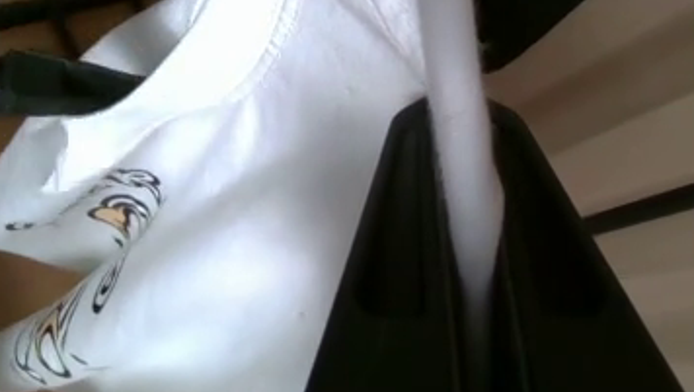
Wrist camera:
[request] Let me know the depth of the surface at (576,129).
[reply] 38.4 inches
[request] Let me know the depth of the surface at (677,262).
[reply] 37.4 inches
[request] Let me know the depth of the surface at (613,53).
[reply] 33.3 inches
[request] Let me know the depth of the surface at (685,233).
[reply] 35.6 inches
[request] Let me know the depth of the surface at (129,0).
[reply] 49.9 inches
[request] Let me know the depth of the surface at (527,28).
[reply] 27.2 inches
